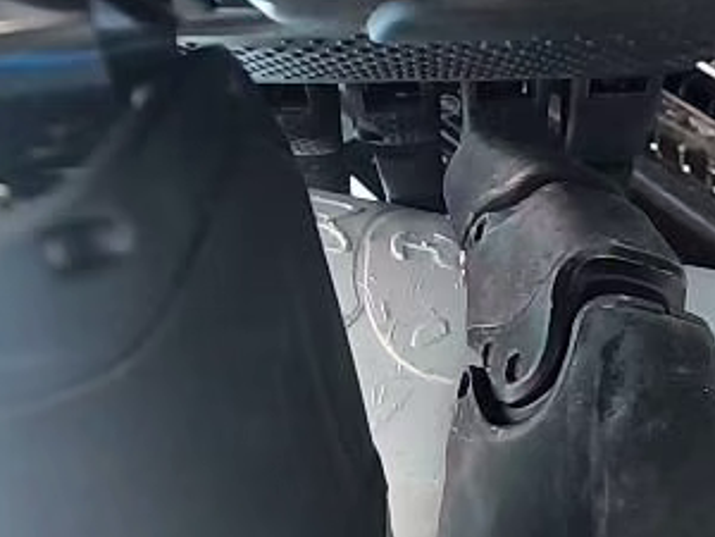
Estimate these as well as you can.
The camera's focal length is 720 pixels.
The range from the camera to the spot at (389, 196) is 13.2 cm.
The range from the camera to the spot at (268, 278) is 6.2 cm.
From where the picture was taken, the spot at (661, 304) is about 8.1 cm away.
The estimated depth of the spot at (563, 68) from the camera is 7.5 cm.
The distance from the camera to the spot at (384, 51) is 7.5 cm.
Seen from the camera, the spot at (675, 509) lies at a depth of 7.0 cm.
